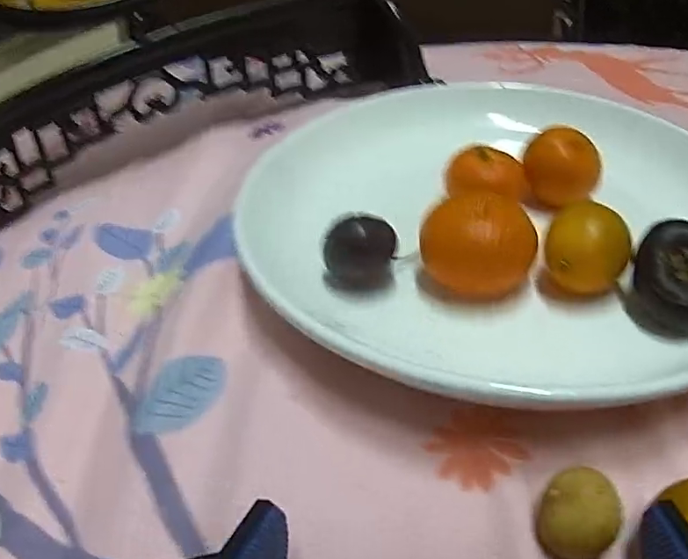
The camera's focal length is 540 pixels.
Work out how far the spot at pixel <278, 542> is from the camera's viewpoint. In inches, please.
approx. 4.3 in
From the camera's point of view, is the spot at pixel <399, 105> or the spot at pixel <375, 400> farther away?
the spot at pixel <399, 105>
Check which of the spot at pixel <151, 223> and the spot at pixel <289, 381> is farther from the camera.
the spot at pixel <151, 223>
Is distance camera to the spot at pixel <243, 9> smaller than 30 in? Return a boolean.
true
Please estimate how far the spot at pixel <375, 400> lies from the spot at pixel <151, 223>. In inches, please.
approx. 7.5 in
